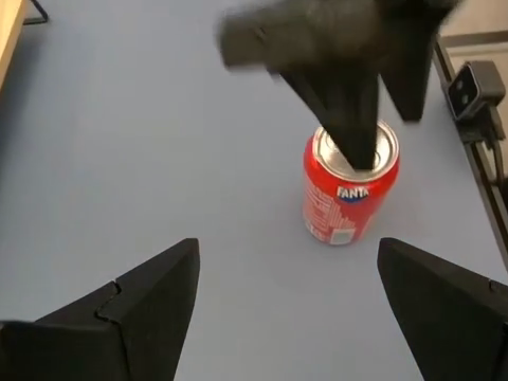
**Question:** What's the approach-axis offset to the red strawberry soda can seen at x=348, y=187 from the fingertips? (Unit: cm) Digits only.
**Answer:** 10.7

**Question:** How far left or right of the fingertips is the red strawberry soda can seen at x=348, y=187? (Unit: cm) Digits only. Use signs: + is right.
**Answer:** +4.7

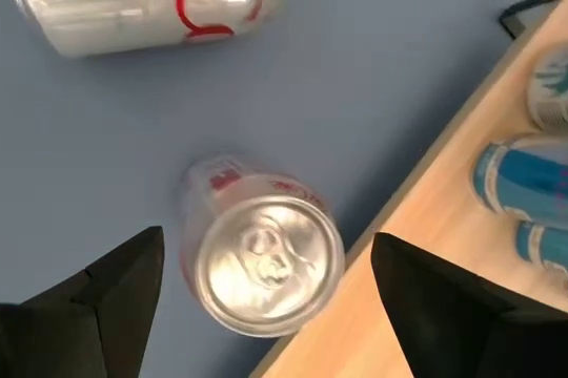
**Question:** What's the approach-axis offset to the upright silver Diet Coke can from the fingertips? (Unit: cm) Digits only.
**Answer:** 1.3

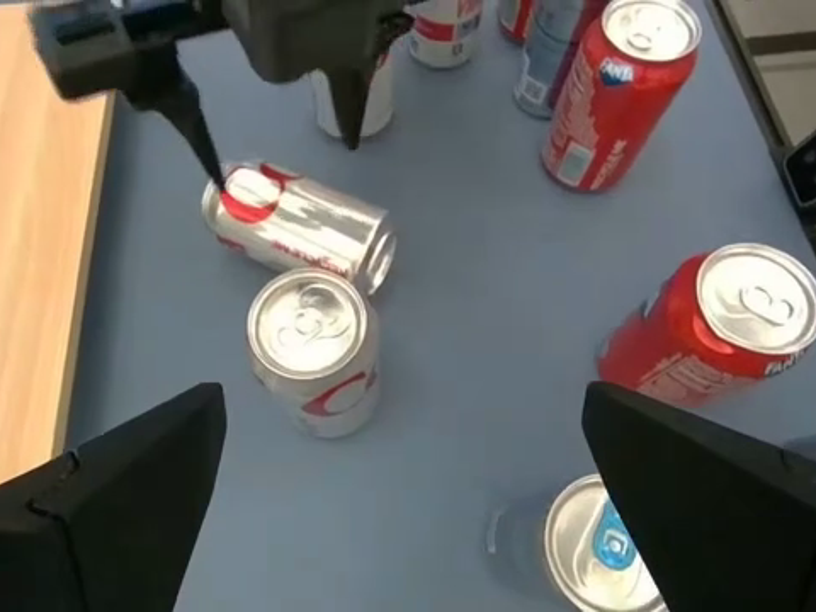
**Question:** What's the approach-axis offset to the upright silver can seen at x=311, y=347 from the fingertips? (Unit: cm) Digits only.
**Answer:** 12.9

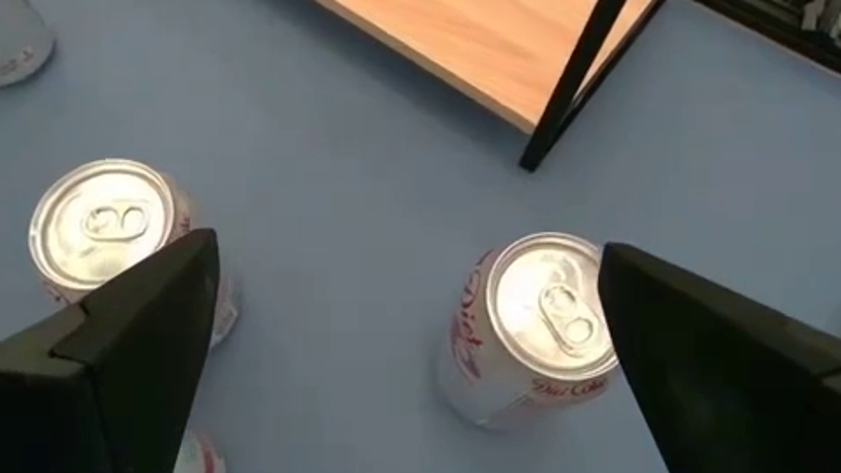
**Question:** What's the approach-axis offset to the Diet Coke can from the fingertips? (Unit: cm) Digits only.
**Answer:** 7.5

